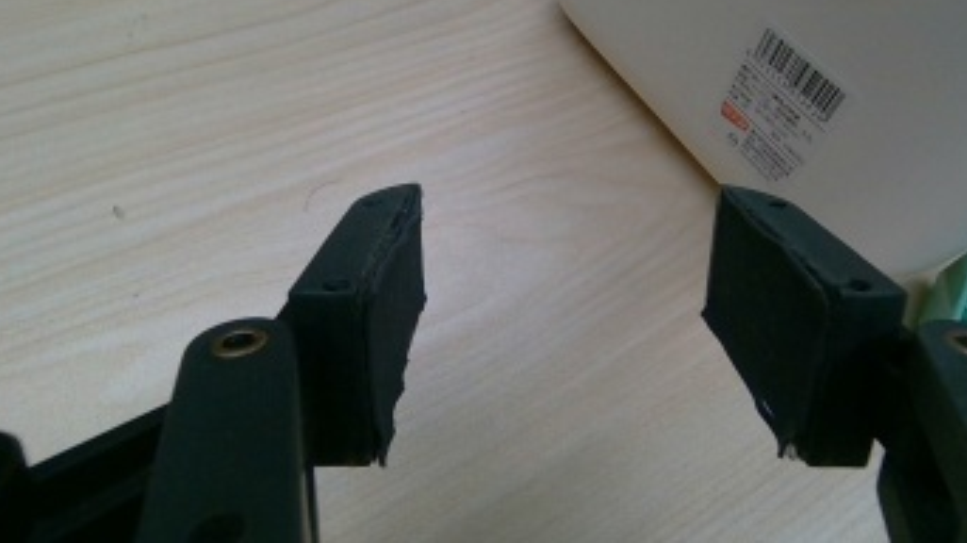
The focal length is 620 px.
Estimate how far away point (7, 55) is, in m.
0.207
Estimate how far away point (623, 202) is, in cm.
19.0
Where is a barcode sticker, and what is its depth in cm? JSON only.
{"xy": [784, 103], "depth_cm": 14.6}
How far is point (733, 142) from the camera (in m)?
0.167
